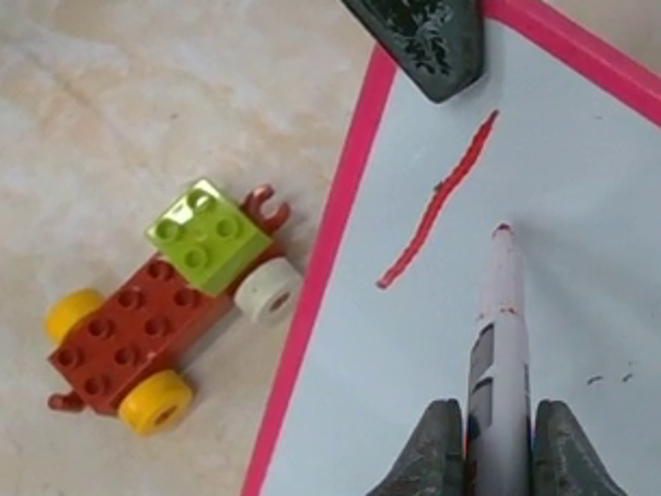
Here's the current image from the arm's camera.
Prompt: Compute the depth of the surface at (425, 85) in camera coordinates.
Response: Roughly 18.1 centimeters from the viewpoint.

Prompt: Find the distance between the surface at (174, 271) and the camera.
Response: 39.3 centimeters, roughly.

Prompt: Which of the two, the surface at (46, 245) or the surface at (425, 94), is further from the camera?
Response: The surface at (46, 245) is further.

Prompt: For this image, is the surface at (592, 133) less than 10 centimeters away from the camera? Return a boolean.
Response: False

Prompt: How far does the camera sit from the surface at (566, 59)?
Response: 16.6 centimeters or so.

